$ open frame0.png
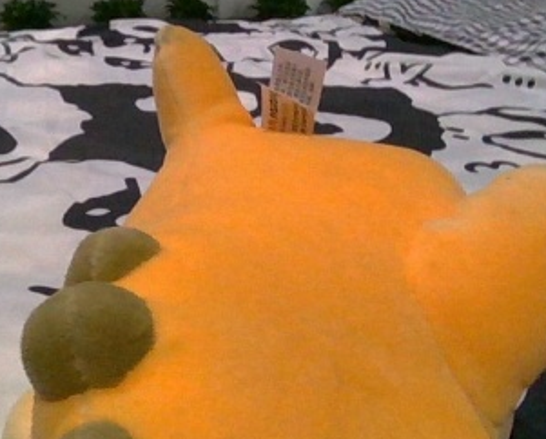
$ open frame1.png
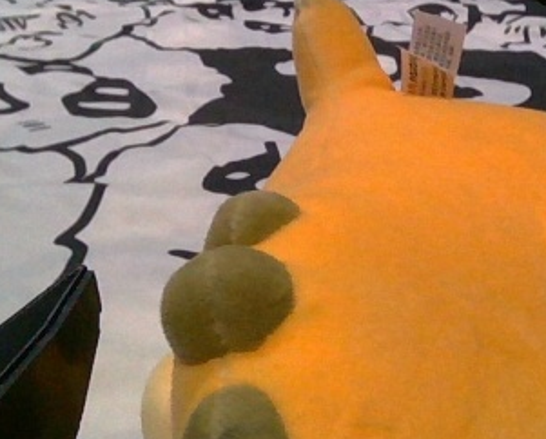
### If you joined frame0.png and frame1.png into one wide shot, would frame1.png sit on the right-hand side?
no

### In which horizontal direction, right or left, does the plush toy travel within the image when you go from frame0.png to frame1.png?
right

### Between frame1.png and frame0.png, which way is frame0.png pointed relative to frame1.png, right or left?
right

